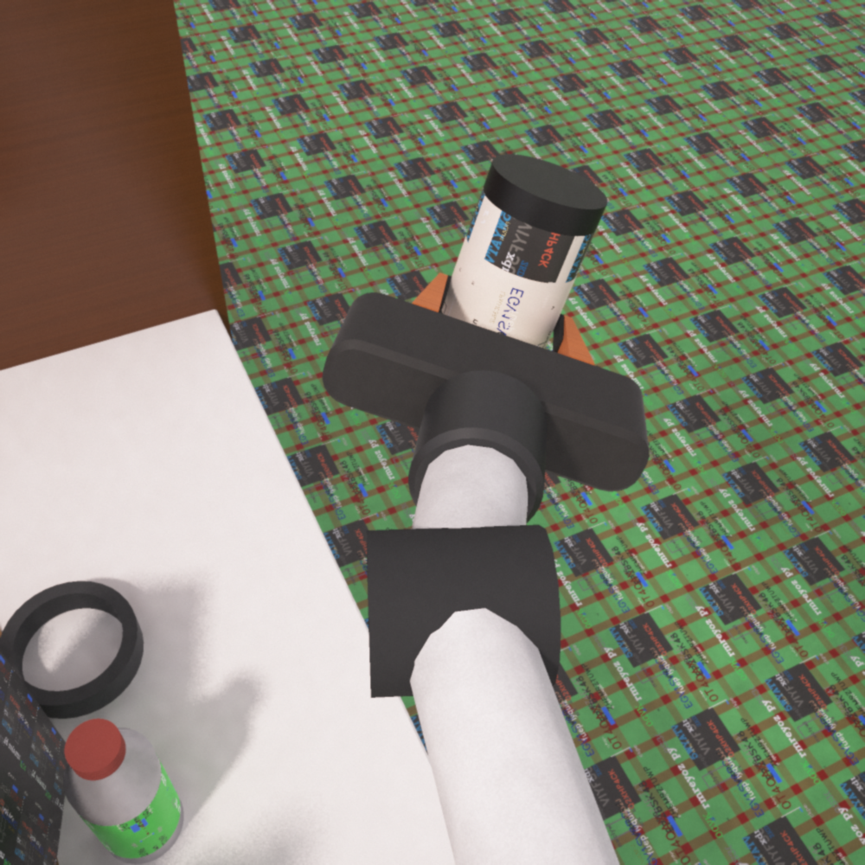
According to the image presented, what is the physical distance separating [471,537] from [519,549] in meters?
0.017

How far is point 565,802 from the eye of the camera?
0.252m

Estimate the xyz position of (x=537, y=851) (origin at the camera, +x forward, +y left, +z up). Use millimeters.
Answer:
(241, -26, -105)

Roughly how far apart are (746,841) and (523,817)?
145.1 centimetres

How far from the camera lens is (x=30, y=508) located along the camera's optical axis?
0.781 m

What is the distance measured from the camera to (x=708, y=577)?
1.799 metres

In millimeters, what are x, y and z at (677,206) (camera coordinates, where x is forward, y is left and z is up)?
(2476, -635, 586)

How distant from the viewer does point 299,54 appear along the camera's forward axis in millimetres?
2834

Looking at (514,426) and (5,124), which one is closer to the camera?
(514,426)

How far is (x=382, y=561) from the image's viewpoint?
0.997 feet

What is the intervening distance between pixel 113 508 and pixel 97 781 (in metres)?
0.298

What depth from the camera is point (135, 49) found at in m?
0.706

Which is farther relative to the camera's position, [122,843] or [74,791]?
[122,843]

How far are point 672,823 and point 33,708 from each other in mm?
1210

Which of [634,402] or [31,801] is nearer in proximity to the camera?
[634,402]

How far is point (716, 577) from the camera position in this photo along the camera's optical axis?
1.799 m

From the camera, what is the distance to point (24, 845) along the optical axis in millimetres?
559
